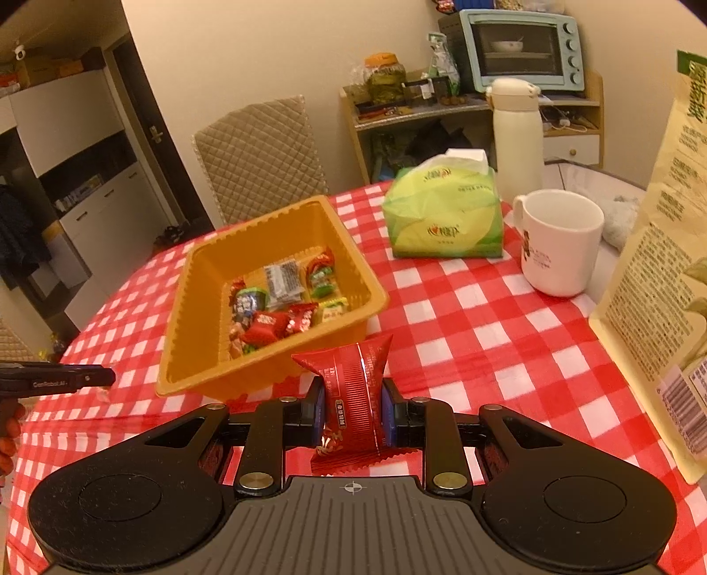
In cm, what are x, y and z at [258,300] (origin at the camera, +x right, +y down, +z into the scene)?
(-11.2, -0.6, 38.3)

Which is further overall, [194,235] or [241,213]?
[194,235]

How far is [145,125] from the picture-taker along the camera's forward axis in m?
2.382

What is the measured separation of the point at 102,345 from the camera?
1.482 ft

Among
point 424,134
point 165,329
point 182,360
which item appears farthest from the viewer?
point 424,134

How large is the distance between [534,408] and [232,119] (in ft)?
3.948

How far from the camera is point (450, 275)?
35.3 centimetres

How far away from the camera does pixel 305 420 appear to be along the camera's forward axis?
3.62 inches

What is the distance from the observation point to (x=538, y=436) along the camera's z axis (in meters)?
0.070

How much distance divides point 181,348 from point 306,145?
3.173ft

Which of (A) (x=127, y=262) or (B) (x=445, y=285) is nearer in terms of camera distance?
(B) (x=445, y=285)

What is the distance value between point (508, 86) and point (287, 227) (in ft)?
1.172

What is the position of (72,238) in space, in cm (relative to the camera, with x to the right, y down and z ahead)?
(-196.9, -47.4, 165.9)

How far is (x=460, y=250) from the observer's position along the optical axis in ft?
1.171

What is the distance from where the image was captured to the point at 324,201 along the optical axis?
0.435m

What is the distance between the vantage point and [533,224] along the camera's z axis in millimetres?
257

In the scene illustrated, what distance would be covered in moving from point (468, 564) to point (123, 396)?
1.466 feet

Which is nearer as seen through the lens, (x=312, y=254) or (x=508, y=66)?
(x=312, y=254)

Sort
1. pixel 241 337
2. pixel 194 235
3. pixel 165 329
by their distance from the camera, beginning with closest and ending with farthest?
pixel 241 337, pixel 165 329, pixel 194 235

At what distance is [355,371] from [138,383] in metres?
0.366

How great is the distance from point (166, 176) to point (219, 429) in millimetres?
3504

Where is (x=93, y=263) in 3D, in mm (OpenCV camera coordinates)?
(-1903, -311, 1863)

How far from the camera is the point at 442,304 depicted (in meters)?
0.326
